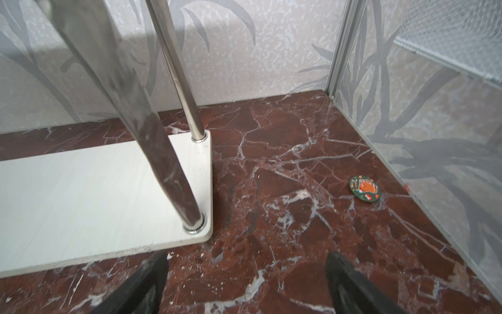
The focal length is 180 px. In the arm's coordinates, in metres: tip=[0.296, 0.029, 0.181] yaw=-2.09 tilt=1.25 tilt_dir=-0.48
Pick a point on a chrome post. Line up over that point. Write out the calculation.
Chrome post: at (81, 20)
Spot straight below the gripper: (257, 307)
Offset right in the picture ≈ -0.061 m
Offset up in the picture ≈ 0.065 m
Picture right, in the arm's axes = (cos(yaw), sin(yaw)) = (cos(-2.09), sin(-2.09)) = (-0.496, -0.868)
Picture up, in the arm's axes = (-sin(yaw), cos(yaw)) = (0.868, -0.496)
Move = offset right * picture right + offset up * picture up = -0.061 * (-0.496, -0.868) + 0.065 * (0.868, -0.496) = (0.087, 0.021) m
Target = tip + move = (0.296, 0.029) + (0.087, 0.021) = (0.383, 0.050) m
Length of the move = sqrt(0.087^2 + 0.021^2) = 0.089 m
Already lined up (within 0.02 m)? 0.089 >= 0.02, so no
